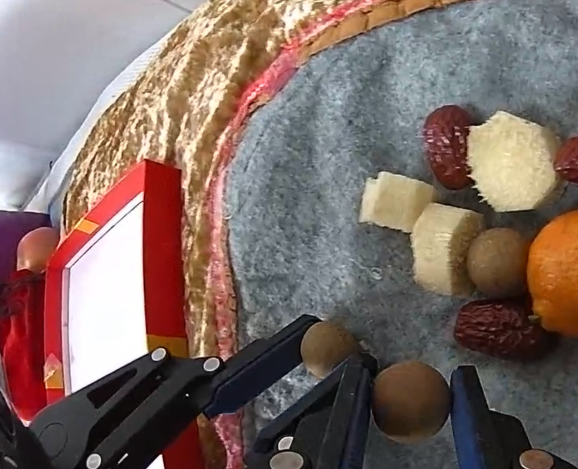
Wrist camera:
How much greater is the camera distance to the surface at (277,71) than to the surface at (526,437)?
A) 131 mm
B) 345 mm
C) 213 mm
A) 131 mm
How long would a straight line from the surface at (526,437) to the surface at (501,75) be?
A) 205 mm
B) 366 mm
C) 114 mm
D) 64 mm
C) 114 mm
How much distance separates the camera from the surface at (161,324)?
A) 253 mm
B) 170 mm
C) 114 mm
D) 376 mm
A) 253 mm
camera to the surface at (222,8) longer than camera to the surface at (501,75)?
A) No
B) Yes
B) Yes
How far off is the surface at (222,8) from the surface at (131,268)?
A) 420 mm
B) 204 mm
B) 204 mm
